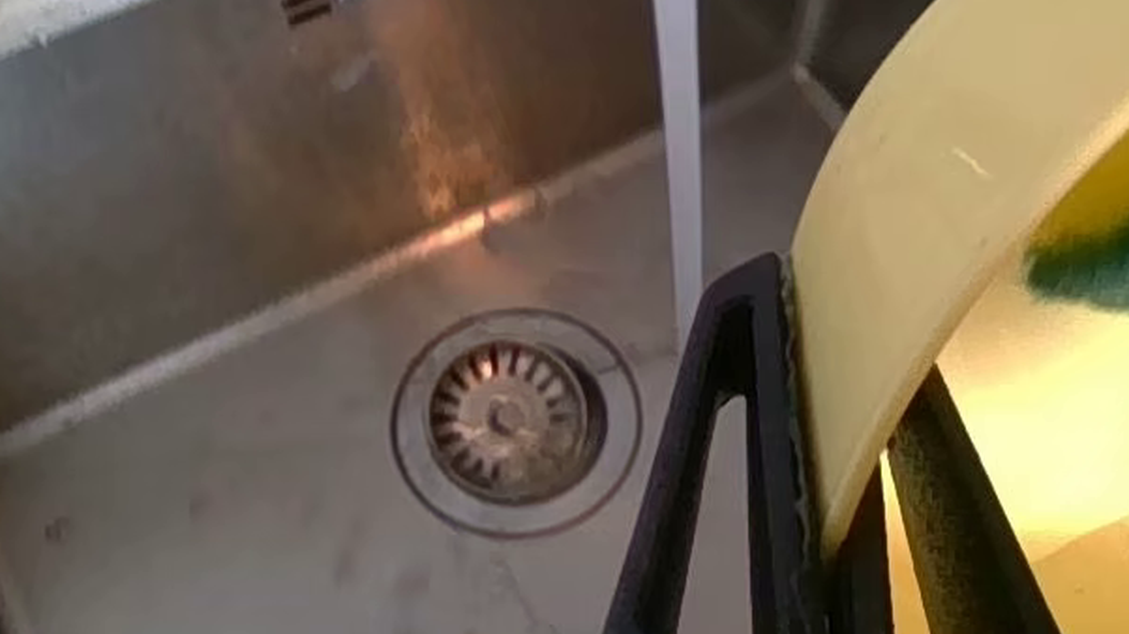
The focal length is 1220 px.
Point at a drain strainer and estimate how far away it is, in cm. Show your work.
Location: (514, 398)
Endpoints: (392, 422), (640, 422)
Apparent span = 640 - 392 = 248 px
Actual span ≈ 12.1 cm
Distance = focal length · actual span / apparent span = 1220 · 12.1 / 248 = 59.5 cm
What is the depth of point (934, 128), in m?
0.110
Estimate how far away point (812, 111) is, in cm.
70.0
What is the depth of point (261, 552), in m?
0.561
